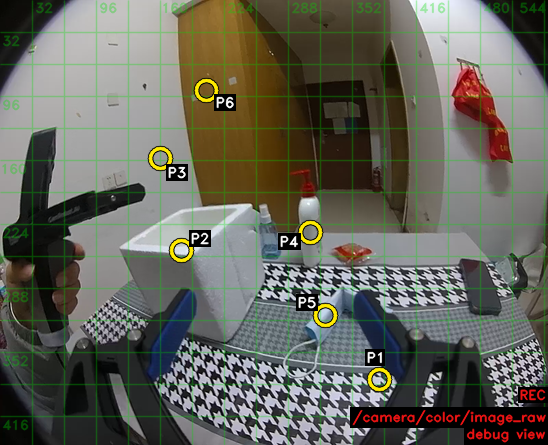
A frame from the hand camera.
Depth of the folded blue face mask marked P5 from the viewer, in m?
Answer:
0.265 m
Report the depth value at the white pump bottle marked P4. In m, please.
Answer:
0.406 m
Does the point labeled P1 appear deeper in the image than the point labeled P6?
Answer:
nope
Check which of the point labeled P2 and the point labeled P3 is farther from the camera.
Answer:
the point labeled P3
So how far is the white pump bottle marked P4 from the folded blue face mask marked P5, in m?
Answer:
0.180 m
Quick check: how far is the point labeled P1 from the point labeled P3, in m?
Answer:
1.605 m
